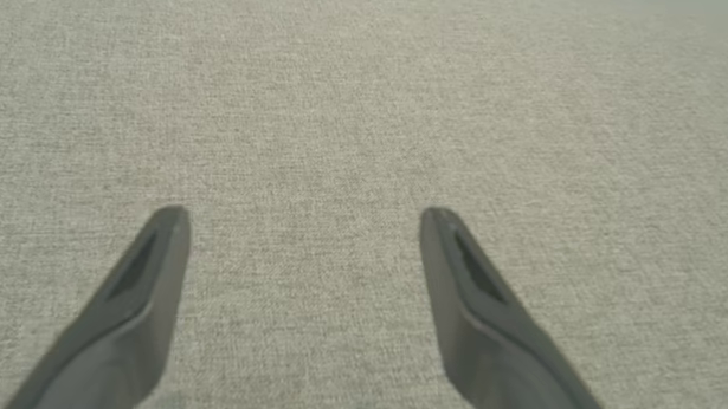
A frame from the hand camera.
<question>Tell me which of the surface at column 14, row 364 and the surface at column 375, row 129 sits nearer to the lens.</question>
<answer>The surface at column 14, row 364.</answer>
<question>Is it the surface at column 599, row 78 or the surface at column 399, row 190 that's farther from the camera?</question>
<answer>The surface at column 599, row 78.</answer>
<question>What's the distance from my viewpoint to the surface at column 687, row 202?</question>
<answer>~22.2 centimeters.</answer>
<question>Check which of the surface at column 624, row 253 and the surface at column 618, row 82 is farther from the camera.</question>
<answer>The surface at column 618, row 82.</answer>
